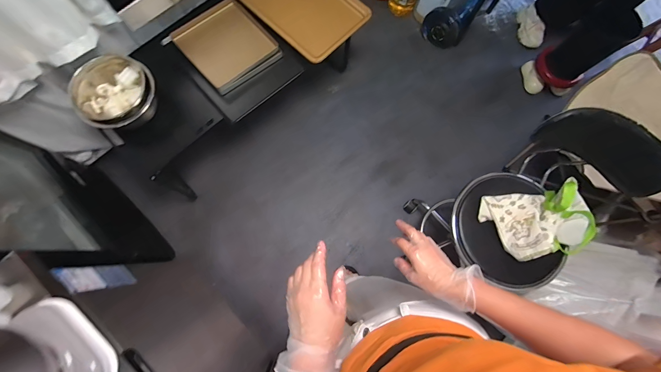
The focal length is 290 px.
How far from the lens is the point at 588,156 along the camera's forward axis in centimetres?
81.6

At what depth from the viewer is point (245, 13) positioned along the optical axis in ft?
3.782

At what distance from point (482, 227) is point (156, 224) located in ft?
4.416

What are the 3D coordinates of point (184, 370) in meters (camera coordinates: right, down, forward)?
(-0.342, 0.433, 0.679)

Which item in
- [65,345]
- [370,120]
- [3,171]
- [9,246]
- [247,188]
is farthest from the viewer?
[370,120]

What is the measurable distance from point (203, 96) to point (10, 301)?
797 millimetres

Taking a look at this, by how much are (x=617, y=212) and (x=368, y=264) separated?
1.143 metres

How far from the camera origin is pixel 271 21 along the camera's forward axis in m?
1.187

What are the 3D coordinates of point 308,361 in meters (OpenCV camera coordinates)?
(-0.027, 0.216, 0.356)

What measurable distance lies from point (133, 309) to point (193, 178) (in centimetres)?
79.3

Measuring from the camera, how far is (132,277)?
814 millimetres

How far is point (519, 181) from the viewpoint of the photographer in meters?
0.990

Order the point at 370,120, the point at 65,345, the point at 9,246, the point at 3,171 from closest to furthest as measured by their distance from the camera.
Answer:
the point at 65,345, the point at 9,246, the point at 3,171, the point at 370,120

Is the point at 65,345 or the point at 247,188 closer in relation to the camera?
the point at 65,345

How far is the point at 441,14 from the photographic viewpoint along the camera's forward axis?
1664 mm

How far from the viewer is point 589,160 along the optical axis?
2.714ft

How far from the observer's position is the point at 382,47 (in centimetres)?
175.2

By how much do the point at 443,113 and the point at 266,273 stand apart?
52.66 inches

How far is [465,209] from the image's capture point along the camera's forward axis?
950mm

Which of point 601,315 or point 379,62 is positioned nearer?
point 601,315

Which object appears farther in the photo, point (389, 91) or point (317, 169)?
point (389, 91)

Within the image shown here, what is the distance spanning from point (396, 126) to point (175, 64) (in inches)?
45.58

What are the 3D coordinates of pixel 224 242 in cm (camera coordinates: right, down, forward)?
(-52.5, 27.9, 143.0)
